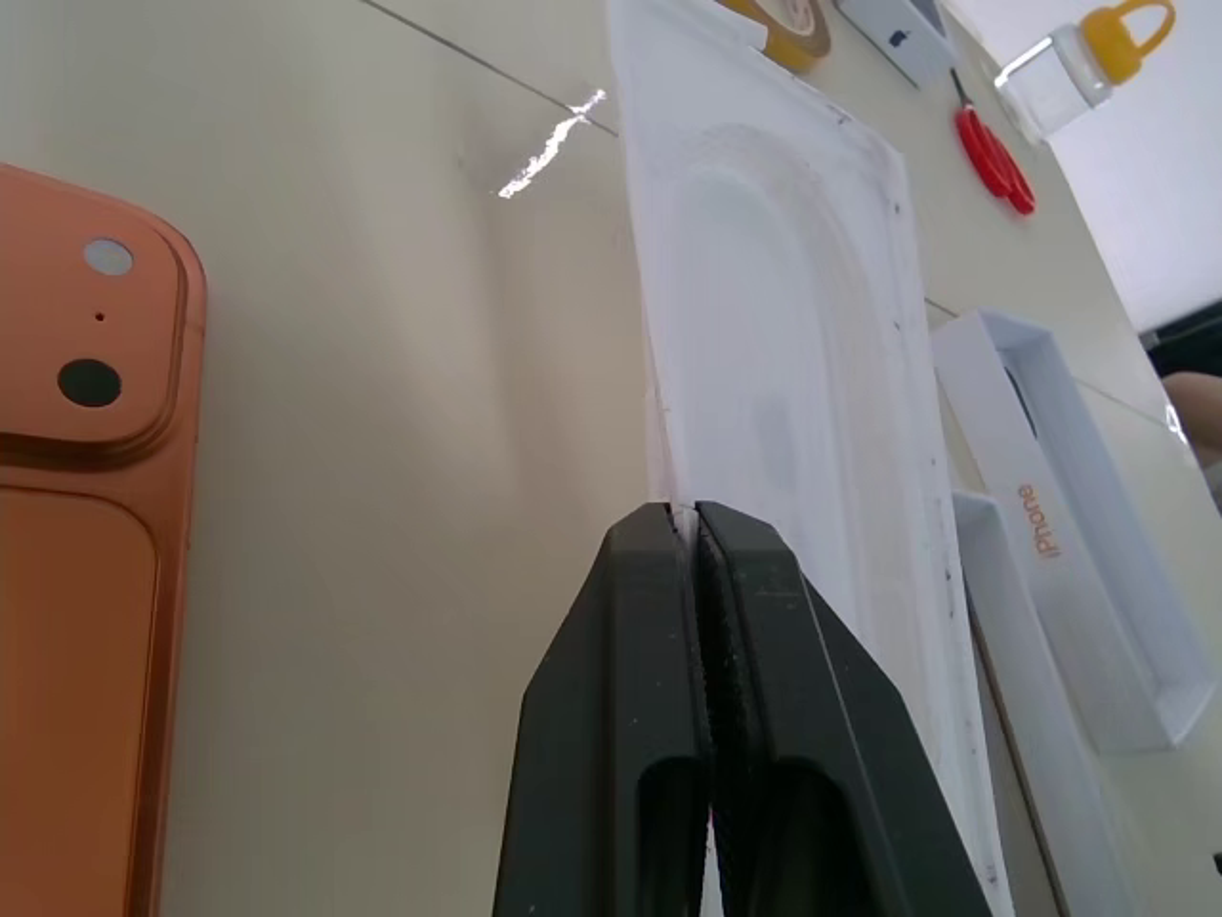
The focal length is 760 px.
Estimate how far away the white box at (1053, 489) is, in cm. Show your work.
Actual size ≈ 18.2 cm
Opposite edges: (973, 314), (1171, 746)
Apparent size = √((1171 - 973)² + (746 - 314)²) = 475 px
Distance from the camera = focal length · actual size / apparent size = 760 · 18.2 / 475 = 29.1 cm
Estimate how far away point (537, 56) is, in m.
0.216
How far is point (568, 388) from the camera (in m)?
0.170
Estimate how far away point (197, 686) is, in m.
0.100
